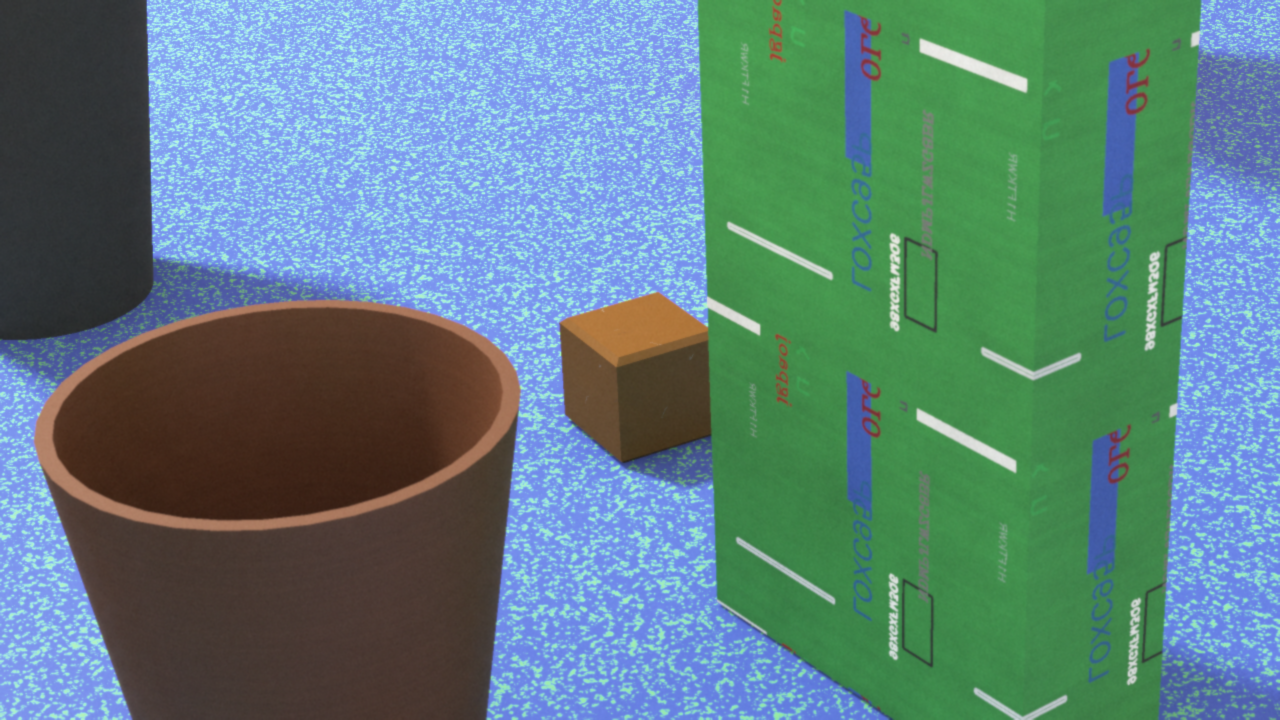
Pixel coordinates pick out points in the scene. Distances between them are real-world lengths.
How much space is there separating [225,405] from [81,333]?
180mm

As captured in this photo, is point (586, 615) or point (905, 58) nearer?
point (905, 58)

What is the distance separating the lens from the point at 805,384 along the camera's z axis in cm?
46.8

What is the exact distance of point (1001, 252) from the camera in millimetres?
413

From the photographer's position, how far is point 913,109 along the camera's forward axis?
1.376 feet

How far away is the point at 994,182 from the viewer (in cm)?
40.9

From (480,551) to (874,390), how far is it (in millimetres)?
76

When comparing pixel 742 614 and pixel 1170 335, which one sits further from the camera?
pixel 742 614

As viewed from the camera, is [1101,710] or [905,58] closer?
[905,58]

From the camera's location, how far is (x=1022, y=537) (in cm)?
43.0

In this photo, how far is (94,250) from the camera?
0.629 meters

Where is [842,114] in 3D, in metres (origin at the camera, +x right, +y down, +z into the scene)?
(0.034, -0.041, 0.435)

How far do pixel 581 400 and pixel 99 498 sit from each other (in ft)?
0.601

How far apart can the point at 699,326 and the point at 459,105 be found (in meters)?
0.214

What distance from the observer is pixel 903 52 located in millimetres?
417

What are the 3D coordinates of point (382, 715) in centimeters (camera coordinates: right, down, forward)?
(-4.2, 5.8, 42.6)

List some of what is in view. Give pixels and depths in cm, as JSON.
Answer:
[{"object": "block", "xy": [637, 376], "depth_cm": 55.9}]

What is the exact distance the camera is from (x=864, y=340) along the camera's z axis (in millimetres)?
449
